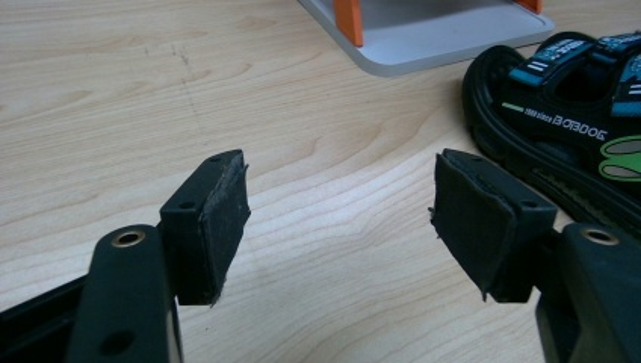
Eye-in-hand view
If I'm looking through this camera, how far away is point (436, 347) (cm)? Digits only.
15

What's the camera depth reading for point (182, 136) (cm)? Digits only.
21

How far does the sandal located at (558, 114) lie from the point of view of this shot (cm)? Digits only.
19

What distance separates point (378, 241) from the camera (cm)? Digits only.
18

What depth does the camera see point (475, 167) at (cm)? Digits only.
9

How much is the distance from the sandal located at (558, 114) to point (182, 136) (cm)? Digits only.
23

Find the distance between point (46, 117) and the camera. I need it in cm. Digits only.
21

